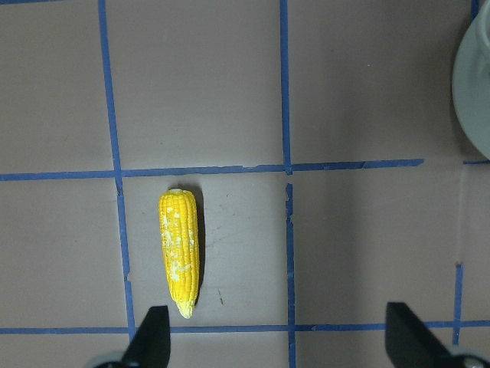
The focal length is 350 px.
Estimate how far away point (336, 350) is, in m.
0.524
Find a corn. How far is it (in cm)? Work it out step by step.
Pixel: (178, 203)
Opposite edges: (176, 188), (184, 317)
Size in the image = √((184 − 176)² + (317 − 188)²) = 129 px
True size ≈ 18.2 cm
Distance = focal length × true size ÷ size in the image = 350 × 18.2 ÷ 129 = 49.4 cm
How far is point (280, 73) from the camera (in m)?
0.466
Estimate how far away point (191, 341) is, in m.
0.530
